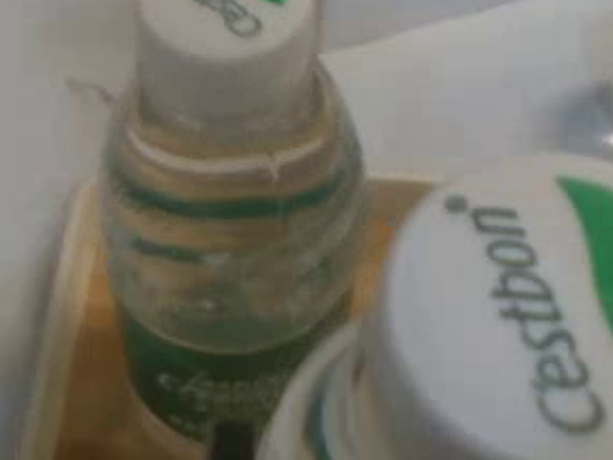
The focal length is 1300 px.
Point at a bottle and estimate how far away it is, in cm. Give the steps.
Pixel: (235, 185)
Edges: (102, 189), (362, 189)
Size in pixels = 362 - 102 = 260 px
Physical size ≈ 5.4 cm
Depth = focal length × physical size / size in pixels = 1300 × 5.4 / 260 = 27.0 cm
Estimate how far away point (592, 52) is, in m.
0.456
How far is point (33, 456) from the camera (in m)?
0.374
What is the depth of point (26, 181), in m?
0.434
